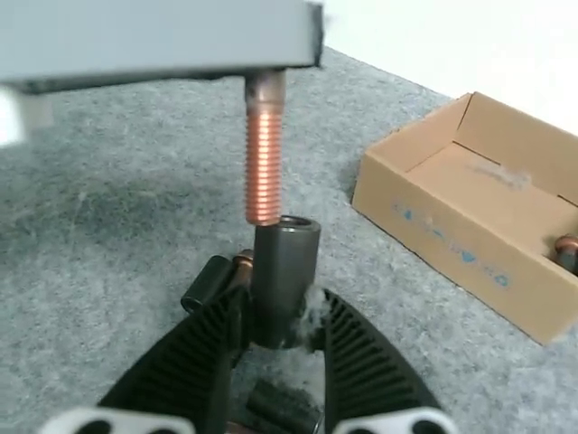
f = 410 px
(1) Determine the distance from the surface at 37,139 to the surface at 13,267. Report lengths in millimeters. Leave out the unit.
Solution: 143
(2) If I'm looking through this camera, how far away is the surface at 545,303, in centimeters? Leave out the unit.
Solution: 21.8
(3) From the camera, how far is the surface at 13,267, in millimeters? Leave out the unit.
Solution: 242
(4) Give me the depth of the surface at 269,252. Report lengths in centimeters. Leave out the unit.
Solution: 11.4
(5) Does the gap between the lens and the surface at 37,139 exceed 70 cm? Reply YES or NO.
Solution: NO.
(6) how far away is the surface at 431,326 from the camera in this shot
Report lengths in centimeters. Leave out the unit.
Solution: 23.1
